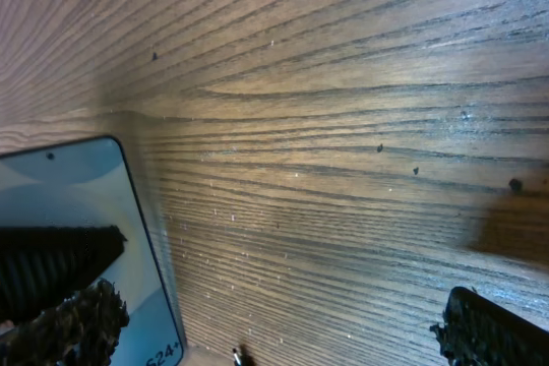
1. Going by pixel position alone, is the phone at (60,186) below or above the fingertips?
Above.
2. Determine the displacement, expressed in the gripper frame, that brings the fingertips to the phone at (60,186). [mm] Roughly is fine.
Left 110mm, up 3mm, forward 70mm.
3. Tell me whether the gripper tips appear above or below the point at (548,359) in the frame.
Above.
